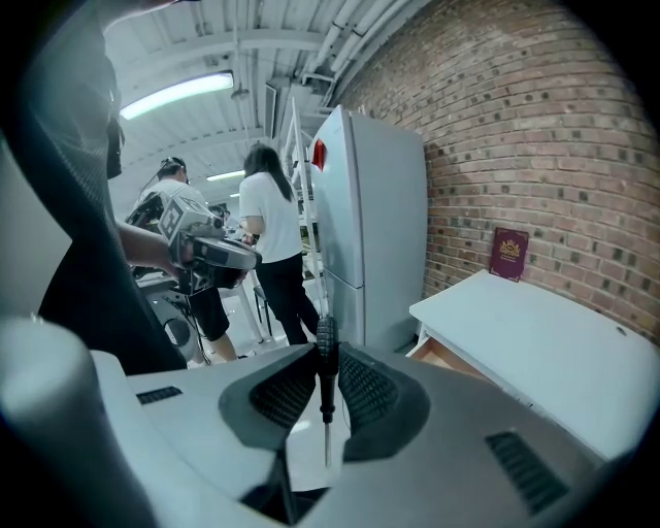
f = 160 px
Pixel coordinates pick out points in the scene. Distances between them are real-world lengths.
Operator: How far is it from the point at <364, 290> over to the point at <378, 323>?
Robot: 11.0 in
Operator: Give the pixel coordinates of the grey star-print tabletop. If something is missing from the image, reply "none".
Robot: none
Operator: Give the depth of the drawer at <443, 356> relative to the camera. If something is missing from the image, reply "none".
Robot: 17.3 in
